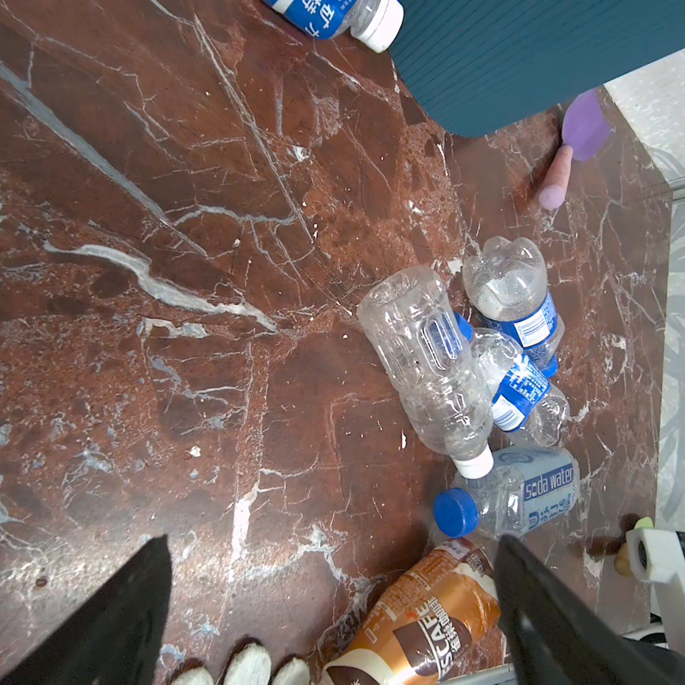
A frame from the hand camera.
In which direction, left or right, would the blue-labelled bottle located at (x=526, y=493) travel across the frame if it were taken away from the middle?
Right

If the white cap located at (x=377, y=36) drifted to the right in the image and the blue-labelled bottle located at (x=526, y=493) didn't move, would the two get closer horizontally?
Yes

